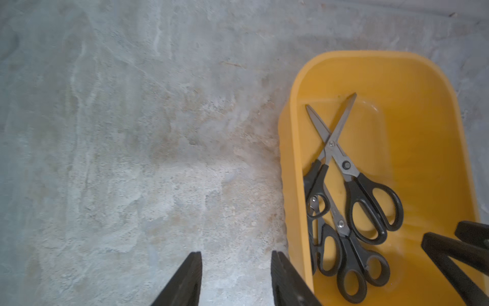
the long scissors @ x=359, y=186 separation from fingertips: 179 millimetres.
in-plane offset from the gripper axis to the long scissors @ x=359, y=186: Right 143 millimetres / down 30 millimetres.
